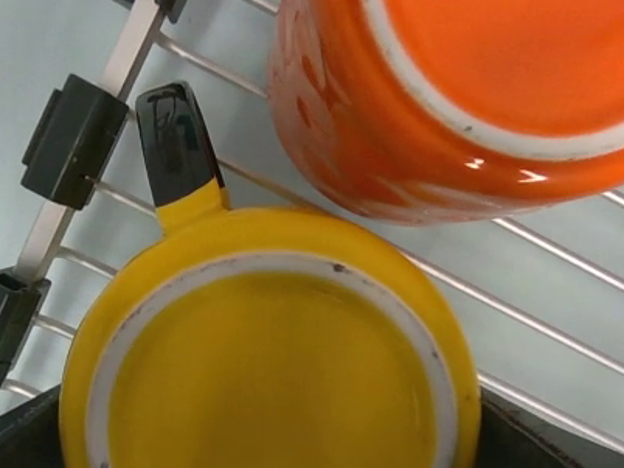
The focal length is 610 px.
Prompt: Suppose the orange mug at <454, 83> is pushed on its left side, camera view. Does it slide toward the yellow mug at <270, 409>?
Response: No.

Prompt: If something were placed exactly halfway between the orange mug at <454, 83> and the yellow mug at <270, 409>, would it appear to the left of the orange mug at <454, 83>?
Response: Yes.

